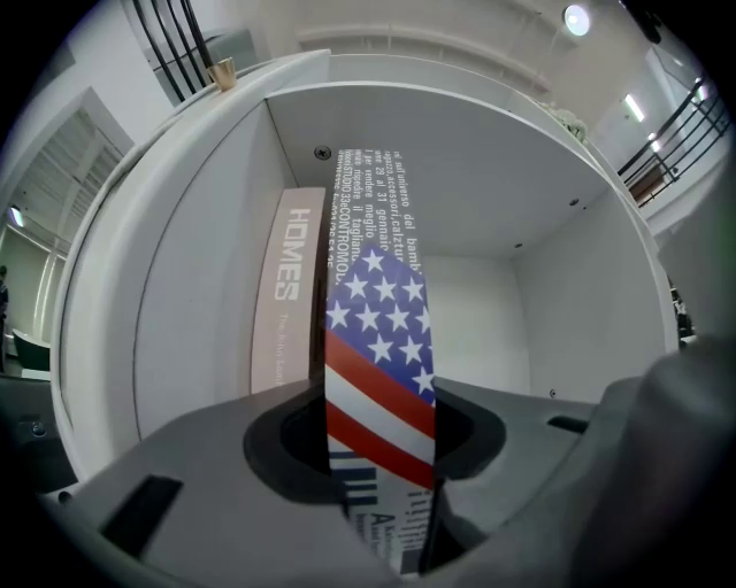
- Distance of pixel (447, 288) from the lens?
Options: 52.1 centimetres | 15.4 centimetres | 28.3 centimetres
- 28.3 centimetres
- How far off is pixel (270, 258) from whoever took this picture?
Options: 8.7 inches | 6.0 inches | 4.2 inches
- 4.2 inches
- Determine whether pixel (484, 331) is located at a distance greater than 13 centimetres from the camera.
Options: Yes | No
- Yes
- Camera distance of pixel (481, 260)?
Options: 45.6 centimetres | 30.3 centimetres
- 30.3 centimetres
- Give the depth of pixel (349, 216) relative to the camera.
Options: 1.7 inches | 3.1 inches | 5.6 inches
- 3.1 inches
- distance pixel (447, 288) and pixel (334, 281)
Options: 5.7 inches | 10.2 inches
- 10.2 inches
